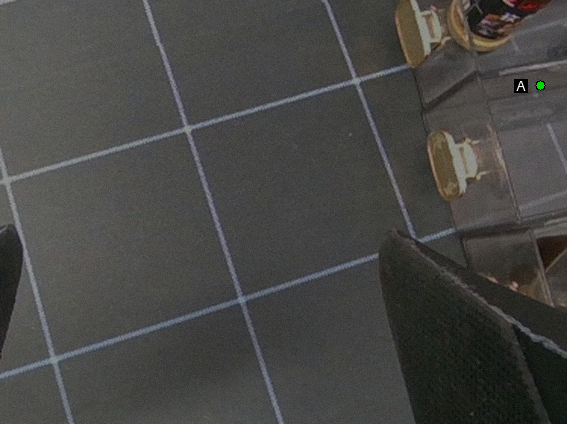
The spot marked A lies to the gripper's right.
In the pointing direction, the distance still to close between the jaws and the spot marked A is 191mm.
